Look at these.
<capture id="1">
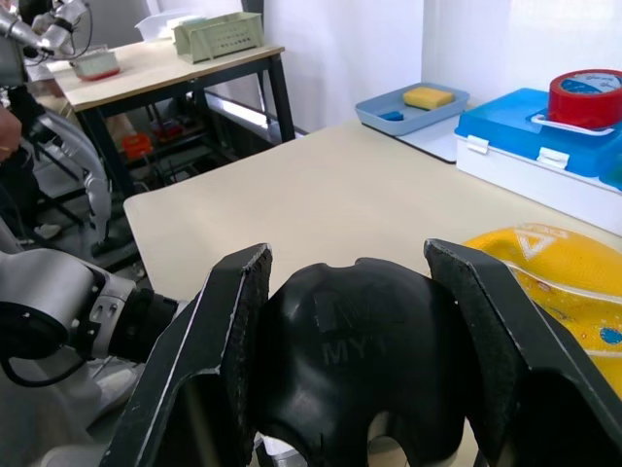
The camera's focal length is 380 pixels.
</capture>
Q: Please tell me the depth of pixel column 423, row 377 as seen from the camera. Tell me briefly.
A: Around 6.6 cm.
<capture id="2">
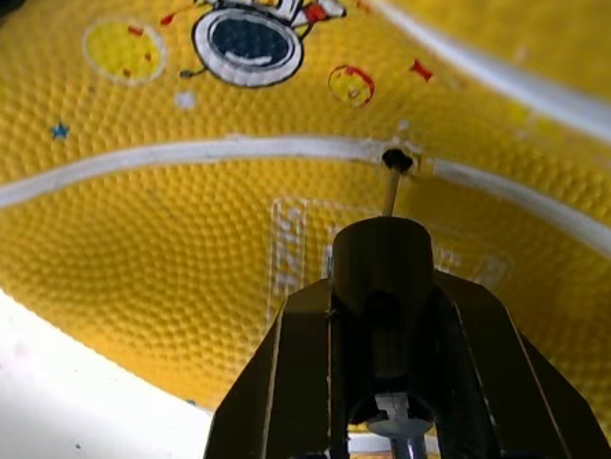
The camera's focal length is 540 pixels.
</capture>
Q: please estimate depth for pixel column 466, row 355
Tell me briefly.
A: Close to 7.1 cm.
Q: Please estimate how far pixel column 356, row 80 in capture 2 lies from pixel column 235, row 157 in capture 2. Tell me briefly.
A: It comes to 2.9 cm.
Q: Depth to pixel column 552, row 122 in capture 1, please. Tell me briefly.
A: Maybe 54.2 cm.
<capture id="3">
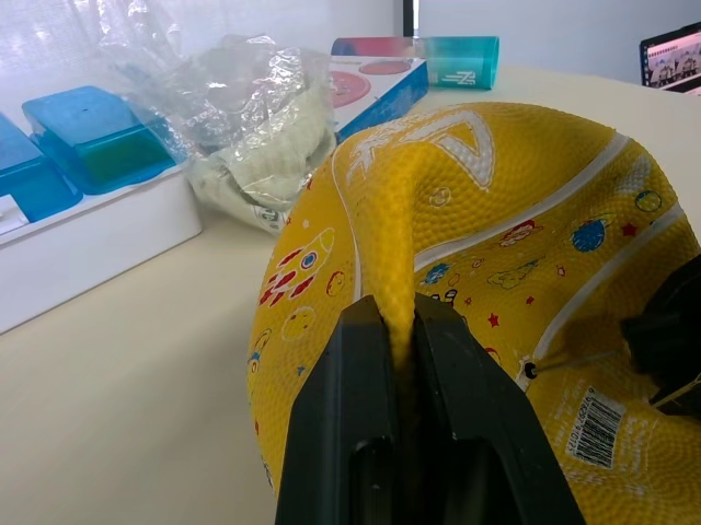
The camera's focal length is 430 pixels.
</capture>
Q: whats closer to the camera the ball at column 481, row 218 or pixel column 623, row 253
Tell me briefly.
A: The ball at column 481, row 218, by the look of it.
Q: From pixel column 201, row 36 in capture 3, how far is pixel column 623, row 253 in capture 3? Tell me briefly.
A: approx 53.9 cm
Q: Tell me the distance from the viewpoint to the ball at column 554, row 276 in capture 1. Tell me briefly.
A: 28.2 cm or so.
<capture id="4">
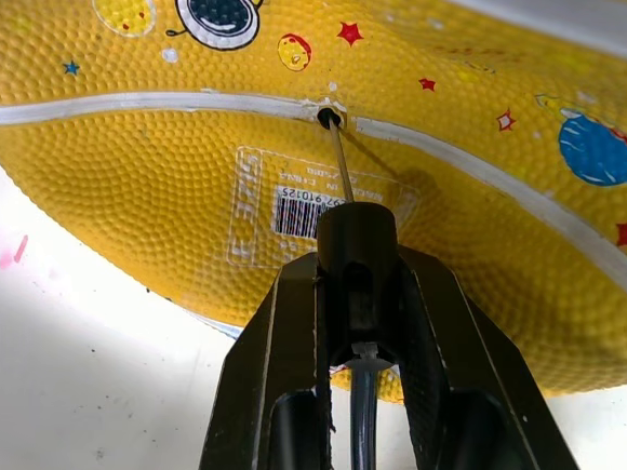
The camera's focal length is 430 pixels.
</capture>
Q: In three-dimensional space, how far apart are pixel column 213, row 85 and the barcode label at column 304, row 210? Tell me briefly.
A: Somewhere around 3.9 cm.
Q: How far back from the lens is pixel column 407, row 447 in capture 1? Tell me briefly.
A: Approximately 6.2 cm.
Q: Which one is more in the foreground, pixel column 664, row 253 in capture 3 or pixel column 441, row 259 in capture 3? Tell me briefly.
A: Pixel column 441, row 259 in capture 3 sits closer.
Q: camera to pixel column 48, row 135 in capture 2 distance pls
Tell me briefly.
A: Roughly 10.4 cm.
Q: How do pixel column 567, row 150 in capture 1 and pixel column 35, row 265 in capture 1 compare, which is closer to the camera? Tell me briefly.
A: Pixel column 35, row 265 in capture 1 is closer.
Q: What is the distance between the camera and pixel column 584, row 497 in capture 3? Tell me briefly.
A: I'd say 13.4 cm.
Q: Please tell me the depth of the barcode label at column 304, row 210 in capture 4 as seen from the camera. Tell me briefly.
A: Estimated at 11.2 cm.
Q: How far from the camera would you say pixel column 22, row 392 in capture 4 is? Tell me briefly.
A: Roughly 20.8 cm from the viewpoint.
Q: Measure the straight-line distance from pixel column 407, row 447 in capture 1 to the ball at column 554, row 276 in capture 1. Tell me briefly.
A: That's roughly 27.6 cm.
